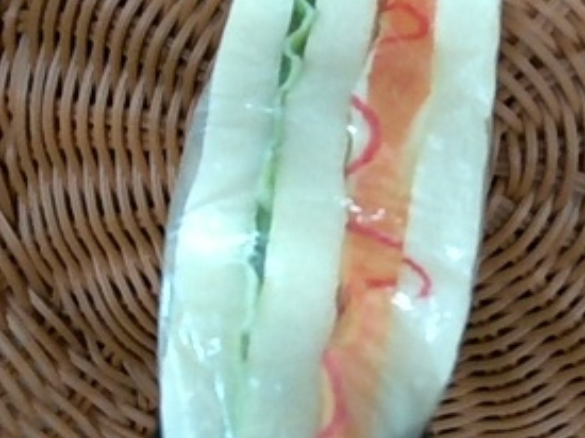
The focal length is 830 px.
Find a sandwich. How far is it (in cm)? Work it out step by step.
Position in the image: (337, 249)
Edges: (167, 242), (474, 277)
Size in the image = √((474 - 167)² + (277 - 242)²) = 309 px
True size ≈ 5.1 cm
Depth = focal length × true size / size in the image = 830 × 5.1 / 309 = 13.7 cm
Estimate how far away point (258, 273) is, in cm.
13.2
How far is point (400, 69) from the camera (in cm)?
14.7
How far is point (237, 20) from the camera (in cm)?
15.4
